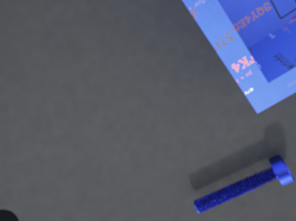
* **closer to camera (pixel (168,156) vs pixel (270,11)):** Pixel (270,11).
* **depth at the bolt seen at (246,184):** 4 inches.
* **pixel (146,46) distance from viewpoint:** 4 inches.
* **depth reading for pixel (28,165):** 5 inches.
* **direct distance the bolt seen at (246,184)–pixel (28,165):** 4 inches.
